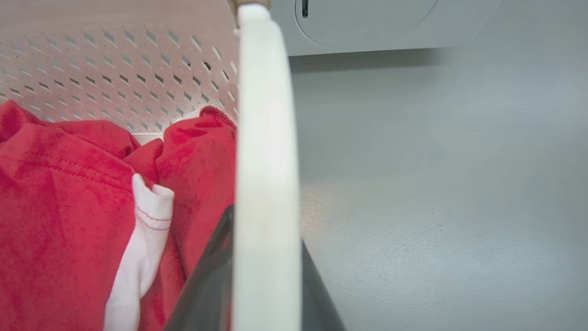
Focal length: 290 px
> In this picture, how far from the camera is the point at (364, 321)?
17.6 centimeters
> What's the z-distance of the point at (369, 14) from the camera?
20.5 centimeters
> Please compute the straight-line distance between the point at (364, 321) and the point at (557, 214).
13.6 centimeters
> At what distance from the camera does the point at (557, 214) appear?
18.6 centimeters
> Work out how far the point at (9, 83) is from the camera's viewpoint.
17.5 centimeters
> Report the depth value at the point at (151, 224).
11.5 centimeters
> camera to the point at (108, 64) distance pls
16.9 centimeters
